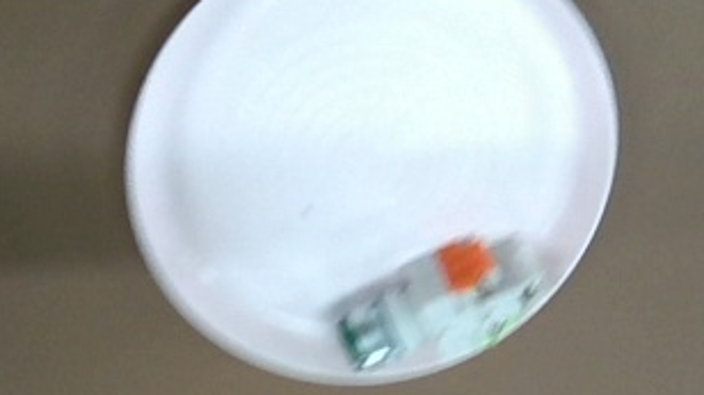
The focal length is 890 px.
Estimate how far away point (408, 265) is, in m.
0.37
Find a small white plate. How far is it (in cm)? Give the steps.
Pixel: (385, 92)
Opposite edges: (129, 152), (616, 152)
Size in pixels = 616 - 129 = 487 px
Physical size ≈ 18.5 cm
Distance from the camera = focal length * physical size / size in pixels = 890 * 18.5 / 487 = 33.8 cm
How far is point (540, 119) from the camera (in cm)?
34.1
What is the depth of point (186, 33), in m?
0.31
